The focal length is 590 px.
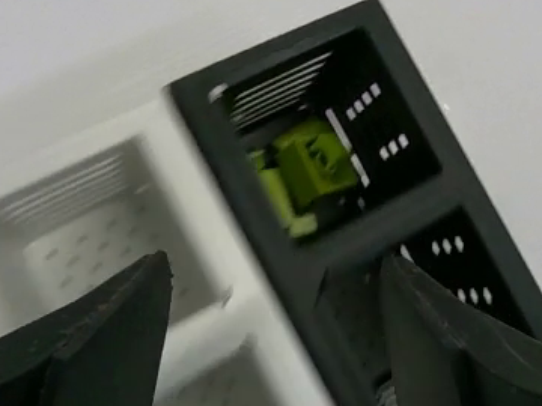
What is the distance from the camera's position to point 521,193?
16.16 inches

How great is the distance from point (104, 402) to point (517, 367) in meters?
0.066

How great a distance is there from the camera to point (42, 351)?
87 mm

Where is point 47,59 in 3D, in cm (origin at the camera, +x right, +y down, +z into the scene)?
(-13.6, -8.8, 36.5)

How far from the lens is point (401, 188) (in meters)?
0.302

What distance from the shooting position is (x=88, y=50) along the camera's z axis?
1.214 feet

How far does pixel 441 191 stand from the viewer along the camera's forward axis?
25.7cm

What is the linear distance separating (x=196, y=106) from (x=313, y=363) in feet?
0.377

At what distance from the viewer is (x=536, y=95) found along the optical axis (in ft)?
1.400

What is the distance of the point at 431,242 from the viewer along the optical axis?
0.297 metres

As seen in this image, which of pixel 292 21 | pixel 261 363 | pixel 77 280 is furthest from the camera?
pixel 292 21

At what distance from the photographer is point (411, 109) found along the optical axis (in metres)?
0.261

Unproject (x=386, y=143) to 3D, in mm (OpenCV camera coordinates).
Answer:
(58, -30, 295)

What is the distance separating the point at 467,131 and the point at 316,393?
0.818 ft

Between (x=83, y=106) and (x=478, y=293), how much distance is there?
252 millimetres

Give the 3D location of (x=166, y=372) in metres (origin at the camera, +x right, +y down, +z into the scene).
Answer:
(-0.039, 0.063, 0.224)

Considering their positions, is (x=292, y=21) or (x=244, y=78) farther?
(x=292, y=21)

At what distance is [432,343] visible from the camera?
0.089 metres

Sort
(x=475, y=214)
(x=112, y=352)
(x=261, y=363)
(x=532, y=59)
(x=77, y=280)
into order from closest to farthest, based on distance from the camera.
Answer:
(x=112, y=352)
(x=261, y=363)
(x=475, y=214)
(x=77, y=280)
(x=532, y=59)

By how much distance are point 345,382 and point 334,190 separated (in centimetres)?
10.8

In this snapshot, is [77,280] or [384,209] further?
[77,280]

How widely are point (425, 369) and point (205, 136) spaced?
0.540 ft

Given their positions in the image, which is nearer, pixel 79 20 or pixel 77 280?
pixel 77 280
